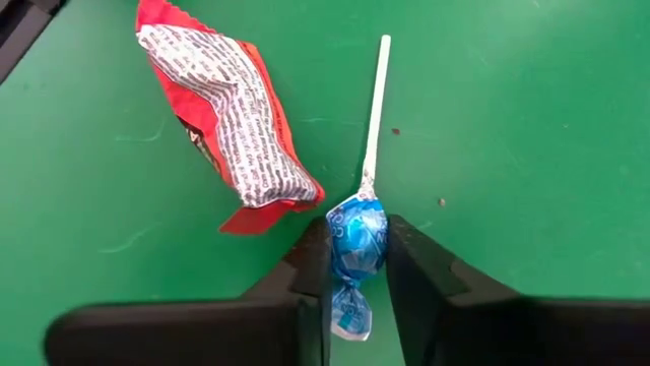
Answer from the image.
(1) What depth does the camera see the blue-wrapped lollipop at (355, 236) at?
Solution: Around 94mm
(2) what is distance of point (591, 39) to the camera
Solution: Around 115mm
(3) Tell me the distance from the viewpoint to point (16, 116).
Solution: Around 102mm
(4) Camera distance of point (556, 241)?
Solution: Around 115mm
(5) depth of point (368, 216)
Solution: Around 97mm
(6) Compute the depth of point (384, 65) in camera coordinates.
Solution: Around 109mm
